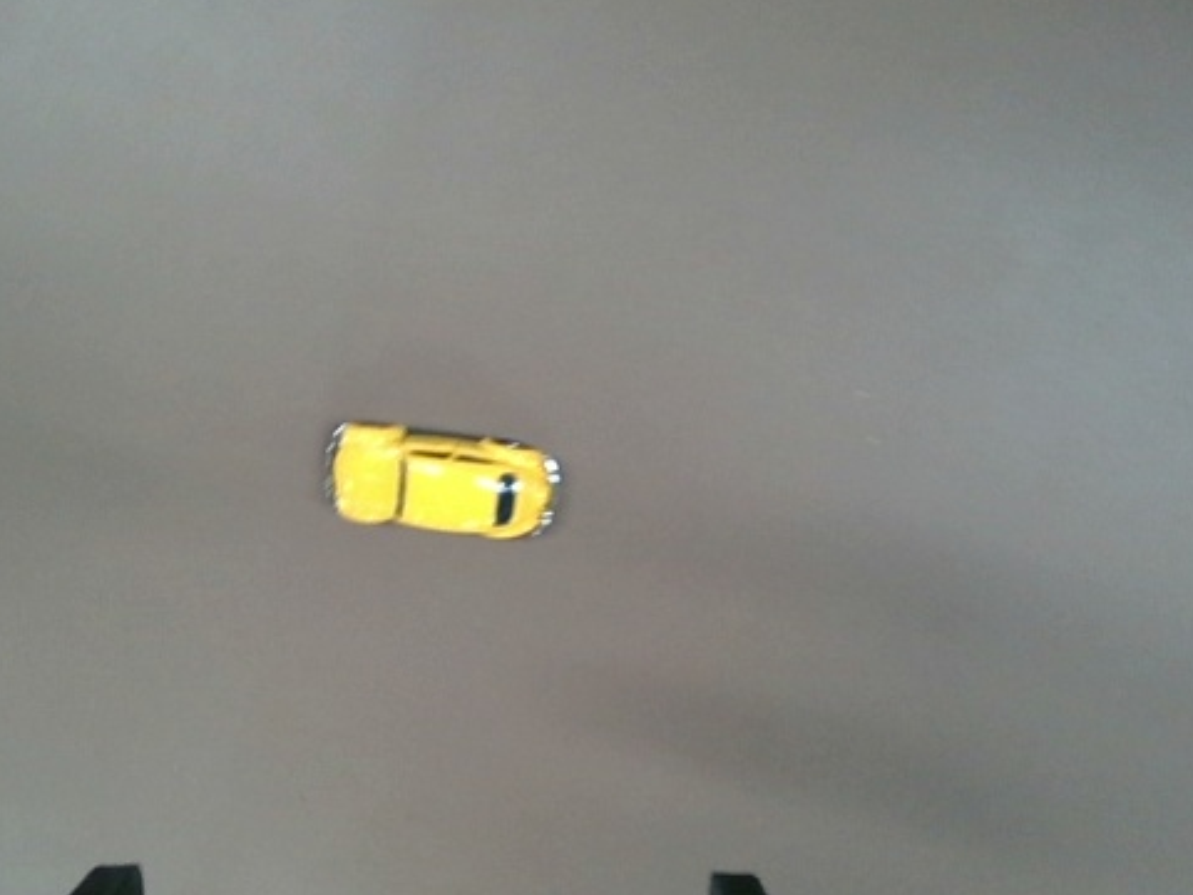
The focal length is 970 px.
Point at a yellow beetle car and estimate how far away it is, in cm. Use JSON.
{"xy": [456, 483], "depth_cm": 44.5}
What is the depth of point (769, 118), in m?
0.419
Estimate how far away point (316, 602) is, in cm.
50.1
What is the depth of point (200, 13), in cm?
42.2
